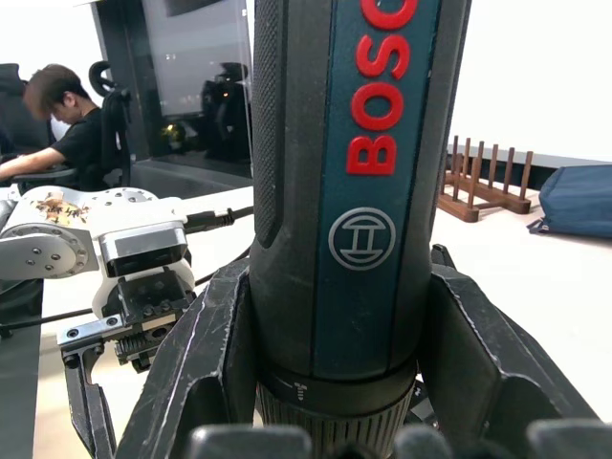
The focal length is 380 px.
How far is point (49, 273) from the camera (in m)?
0.277
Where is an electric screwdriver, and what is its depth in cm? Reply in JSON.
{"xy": [356, 76], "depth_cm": 5.7}
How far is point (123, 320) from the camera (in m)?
0.203
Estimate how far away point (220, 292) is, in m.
0.073
